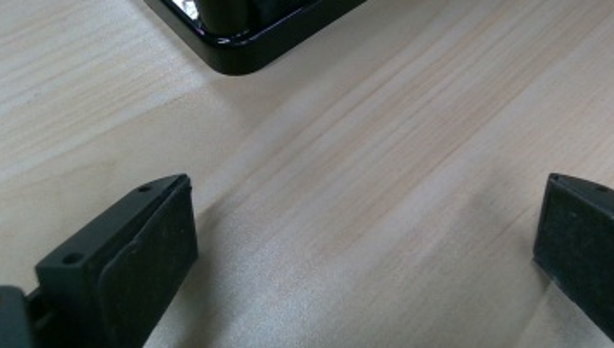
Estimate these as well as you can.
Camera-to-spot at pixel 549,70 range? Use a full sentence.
Judging by eye, the spot at pixel 549,70 is 4.8 inches from the camera.

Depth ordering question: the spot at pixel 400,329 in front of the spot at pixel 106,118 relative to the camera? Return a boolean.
true

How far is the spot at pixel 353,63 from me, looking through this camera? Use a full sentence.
Seen from the camera, the spot at pixel 353,63 lies at a depth of 5.0 inches.

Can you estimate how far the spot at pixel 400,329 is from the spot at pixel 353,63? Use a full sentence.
The direct distance between the spot at pixel 353,63 and the spot at pixel 400,329 works out to 3.3 inches.

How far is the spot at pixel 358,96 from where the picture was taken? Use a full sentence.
Judging by eye, the spot at pixel 358,96 is 4.8 inches from the camera.

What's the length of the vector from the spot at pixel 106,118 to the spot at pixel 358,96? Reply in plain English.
Straight-line distance, the spot at pixel 106,118 to the spot at pixel 358,96: 3.2 inches.

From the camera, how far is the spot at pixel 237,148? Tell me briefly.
The depth of the spot at pixel 237,148 is 4.5 inches.

